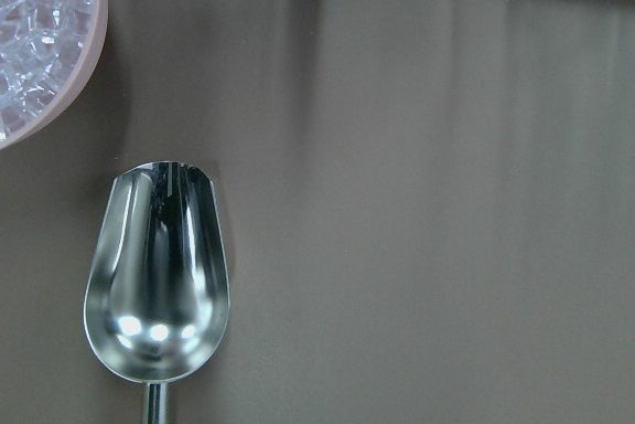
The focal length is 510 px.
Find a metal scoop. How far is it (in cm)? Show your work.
Position in the image: (155, 301)
Edge pixels: (86, 293), (227, 293)
Span in pixels = 227 - 86 = 141 px
Real span: about 9.6 cm
Distance = focal length * real span / span in pixels = 510 * 9.6 / 141 = 34.7 cm
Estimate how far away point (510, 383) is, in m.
0.393
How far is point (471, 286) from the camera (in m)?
0.391
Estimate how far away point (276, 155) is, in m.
0.384
